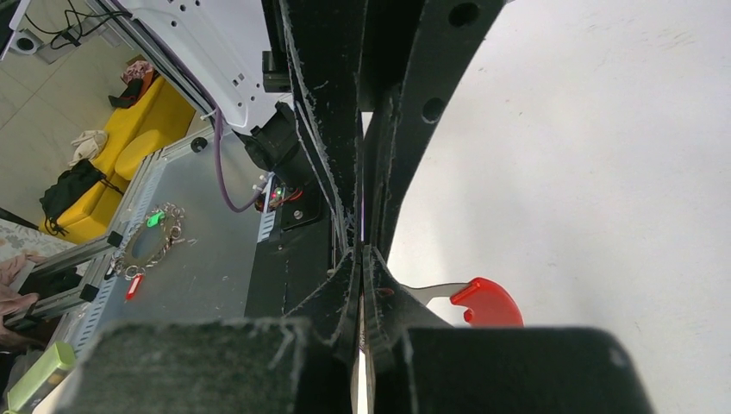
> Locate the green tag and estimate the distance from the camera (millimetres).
155,220, 758 mm
